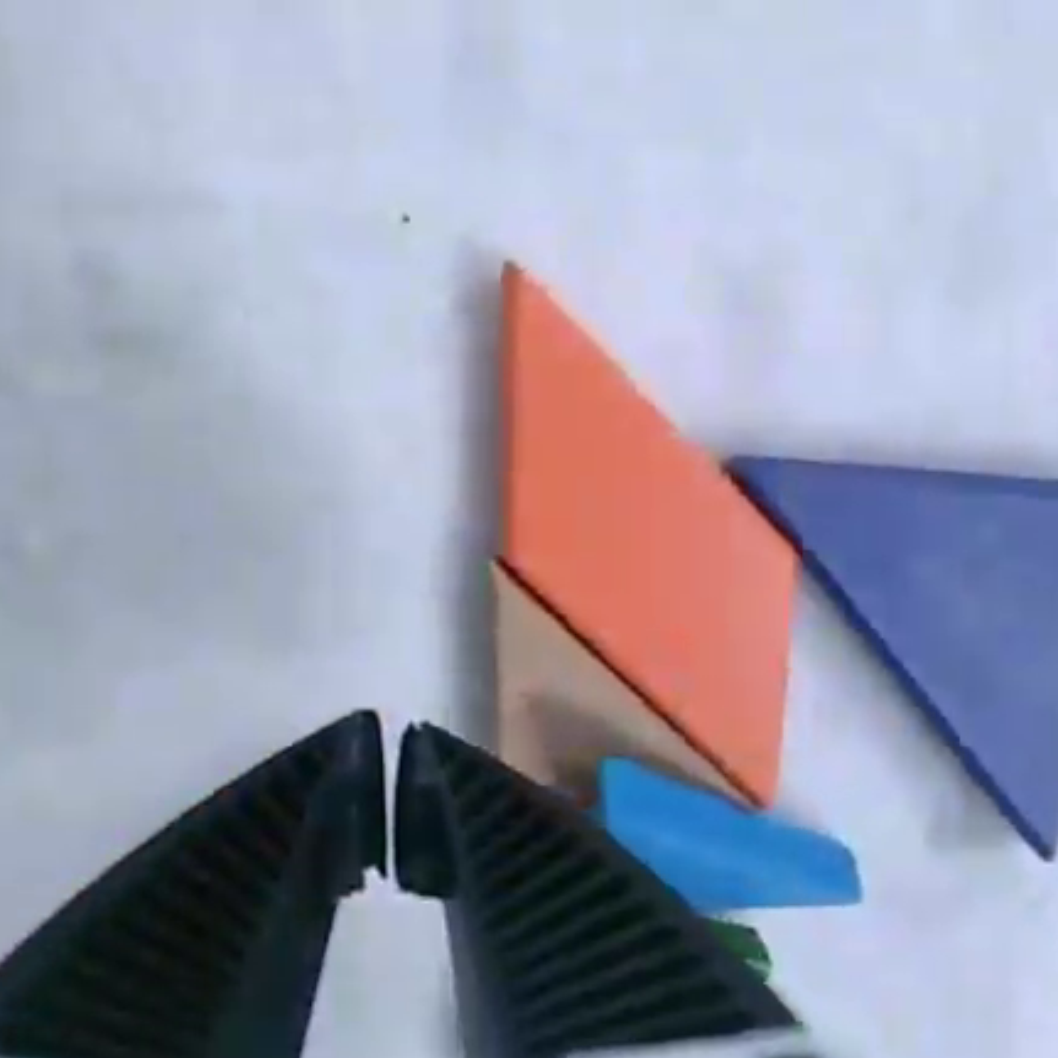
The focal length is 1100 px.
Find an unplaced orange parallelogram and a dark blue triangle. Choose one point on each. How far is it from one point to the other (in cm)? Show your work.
Unplaced orange parallelogram: at (641, 546), depth ≈ 13.0 cm
Dark blue triangle: at (985, 583), depth ≈ 13.0 cm
Offset in the image plane ≈ 4.0 cm
Depth offset = 13.0 - 13.0 = 0.0 cm
Straight-line distance = √(offset in the image plane² + depth offset²) = √(4.0² + 0.0²) = 4.0 cm
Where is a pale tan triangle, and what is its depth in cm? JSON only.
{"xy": [570, 718], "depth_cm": 14.0}
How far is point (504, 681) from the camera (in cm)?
13.8
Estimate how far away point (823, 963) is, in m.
0.16
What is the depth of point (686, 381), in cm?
13.1
